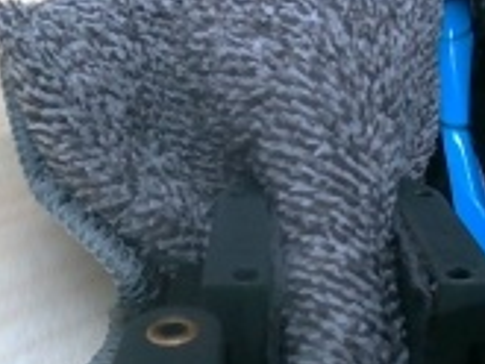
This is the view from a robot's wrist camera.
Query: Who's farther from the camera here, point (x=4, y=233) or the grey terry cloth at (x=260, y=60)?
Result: Point (x=4, y=233).
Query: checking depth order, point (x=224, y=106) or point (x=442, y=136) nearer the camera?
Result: Point (x=224, y=106).
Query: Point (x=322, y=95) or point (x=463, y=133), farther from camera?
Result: Point (x=463, y=133).
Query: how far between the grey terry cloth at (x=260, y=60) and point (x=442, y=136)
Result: Approximately 5.2 cm.
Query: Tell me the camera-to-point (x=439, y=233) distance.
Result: Approximately 8.1 cm.
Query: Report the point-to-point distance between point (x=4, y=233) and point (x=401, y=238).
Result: Approximately 8.3 cm.
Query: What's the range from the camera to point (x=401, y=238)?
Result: Approximately 8.4 cm.
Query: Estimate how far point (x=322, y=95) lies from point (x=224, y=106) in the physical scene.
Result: Approximately 1.4 cm.
